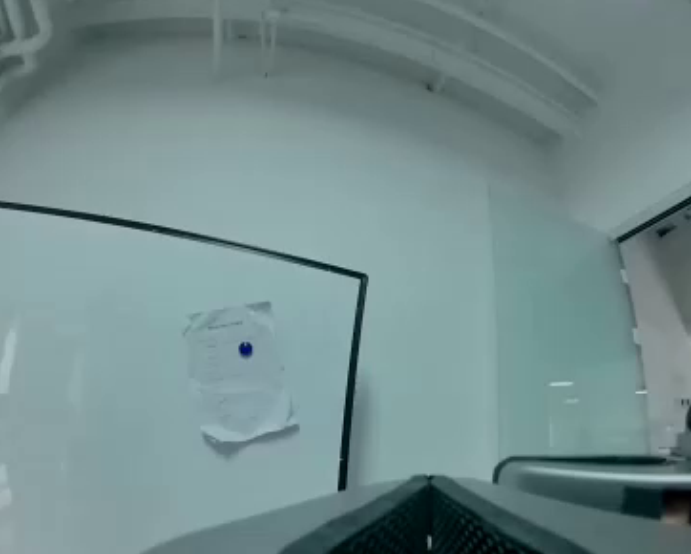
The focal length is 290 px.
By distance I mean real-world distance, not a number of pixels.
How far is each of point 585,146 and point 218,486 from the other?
2.52 metres

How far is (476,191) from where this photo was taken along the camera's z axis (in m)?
1.51

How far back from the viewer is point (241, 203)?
122.7 centimetres

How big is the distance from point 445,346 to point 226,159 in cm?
125.9

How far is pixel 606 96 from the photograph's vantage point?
1.37m

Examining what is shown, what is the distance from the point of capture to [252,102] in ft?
4.98

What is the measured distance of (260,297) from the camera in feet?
2.30

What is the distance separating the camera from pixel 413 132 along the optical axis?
5.342 feet

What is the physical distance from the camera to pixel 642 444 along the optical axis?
2.199 ft

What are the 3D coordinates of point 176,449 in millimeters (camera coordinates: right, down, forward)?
(-371, 334, 521)

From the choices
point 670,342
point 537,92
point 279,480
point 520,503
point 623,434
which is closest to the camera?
point 520,503

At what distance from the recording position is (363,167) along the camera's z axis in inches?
56.05

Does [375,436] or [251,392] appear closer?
[251,392]

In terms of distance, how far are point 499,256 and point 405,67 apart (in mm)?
1668

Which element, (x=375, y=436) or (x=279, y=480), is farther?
(x=375, y=436)

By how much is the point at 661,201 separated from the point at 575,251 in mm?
601

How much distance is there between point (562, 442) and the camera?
691 millimetres

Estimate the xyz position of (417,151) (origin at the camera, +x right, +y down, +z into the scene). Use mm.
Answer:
(369, -709, 1557)

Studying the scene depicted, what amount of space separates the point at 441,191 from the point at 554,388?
1.10 meters

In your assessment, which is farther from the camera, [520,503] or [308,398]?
[308,398]

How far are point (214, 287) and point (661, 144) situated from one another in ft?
6.91

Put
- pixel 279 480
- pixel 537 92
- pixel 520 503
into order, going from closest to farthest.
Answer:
pixel 520 503 → pixel 279 480 → pixel 537 92

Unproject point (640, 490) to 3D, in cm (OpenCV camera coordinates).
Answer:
(10.2, 7.4, 4.9)
